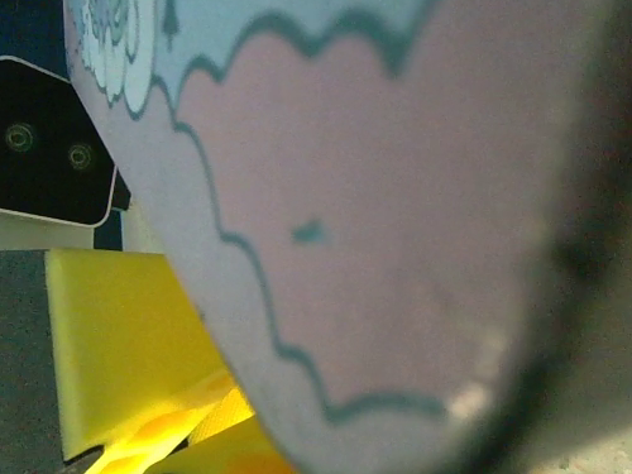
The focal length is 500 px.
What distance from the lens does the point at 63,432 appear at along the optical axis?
0.076 metres

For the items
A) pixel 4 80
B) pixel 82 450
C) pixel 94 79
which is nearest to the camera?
pixel 82 450

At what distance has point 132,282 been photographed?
0.084m

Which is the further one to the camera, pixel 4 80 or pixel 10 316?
pixel 4 80

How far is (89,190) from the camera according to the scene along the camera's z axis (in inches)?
6.15

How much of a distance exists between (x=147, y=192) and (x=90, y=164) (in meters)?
0.089

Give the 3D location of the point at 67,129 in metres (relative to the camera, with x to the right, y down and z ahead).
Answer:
(-0.075, -0.033, 0.150)

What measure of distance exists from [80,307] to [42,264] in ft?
0.038

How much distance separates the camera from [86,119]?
6.04 inches

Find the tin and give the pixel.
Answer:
(397, 181)

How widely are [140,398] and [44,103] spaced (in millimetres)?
107

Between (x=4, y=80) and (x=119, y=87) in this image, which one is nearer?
(x=119, y=87)

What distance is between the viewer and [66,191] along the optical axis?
5.93 inches

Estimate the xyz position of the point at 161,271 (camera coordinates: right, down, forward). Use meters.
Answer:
(-0.027, 0.006, 0.086)

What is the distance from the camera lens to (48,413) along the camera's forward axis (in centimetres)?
7.8

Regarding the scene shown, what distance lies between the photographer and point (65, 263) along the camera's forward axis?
8.3 centimetres

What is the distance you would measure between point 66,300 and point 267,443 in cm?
4.0

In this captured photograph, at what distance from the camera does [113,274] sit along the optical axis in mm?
84
